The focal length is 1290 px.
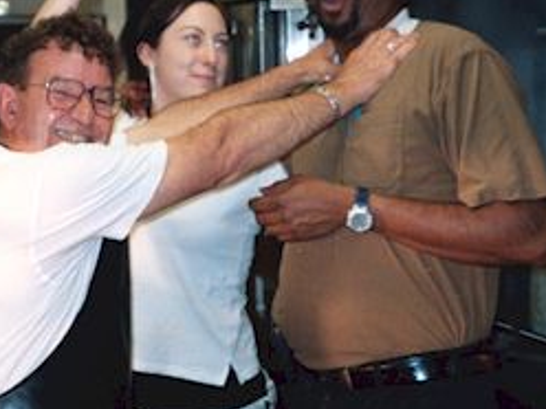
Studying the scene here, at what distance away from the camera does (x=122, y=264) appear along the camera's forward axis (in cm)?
199

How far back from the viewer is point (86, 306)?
191cm

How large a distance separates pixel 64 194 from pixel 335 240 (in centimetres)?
64

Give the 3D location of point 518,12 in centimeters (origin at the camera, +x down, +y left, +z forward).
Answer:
(-56, -72, 377)

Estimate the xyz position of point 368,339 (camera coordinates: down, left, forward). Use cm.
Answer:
(23, -16, 225)

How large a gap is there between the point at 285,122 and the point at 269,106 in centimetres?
4

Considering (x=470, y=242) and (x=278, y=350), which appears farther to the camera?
(x=278, y=350)

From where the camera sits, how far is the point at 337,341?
7.48ft

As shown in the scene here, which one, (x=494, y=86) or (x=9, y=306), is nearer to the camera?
(x=9, y=306)

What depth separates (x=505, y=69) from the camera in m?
2.24

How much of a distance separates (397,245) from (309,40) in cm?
173

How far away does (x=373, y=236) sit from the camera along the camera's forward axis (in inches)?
88.7

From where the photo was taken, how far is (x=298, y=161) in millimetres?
2509

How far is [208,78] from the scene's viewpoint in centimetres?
263

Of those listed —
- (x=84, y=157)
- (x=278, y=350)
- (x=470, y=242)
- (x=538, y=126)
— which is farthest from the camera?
(x=538, y=126)

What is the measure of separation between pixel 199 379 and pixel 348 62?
0.65 meters

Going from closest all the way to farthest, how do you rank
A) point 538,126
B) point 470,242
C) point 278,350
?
point 470,242, point 278,350, point 538,126

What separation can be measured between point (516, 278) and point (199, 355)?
1512 mm

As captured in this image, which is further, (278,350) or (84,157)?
(278,350)

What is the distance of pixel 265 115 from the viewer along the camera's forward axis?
1.97m

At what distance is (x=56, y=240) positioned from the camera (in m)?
1.83

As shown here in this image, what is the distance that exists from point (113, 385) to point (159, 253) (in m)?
0.46

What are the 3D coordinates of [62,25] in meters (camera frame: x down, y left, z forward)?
(-0.29, 0.34, 2.04)
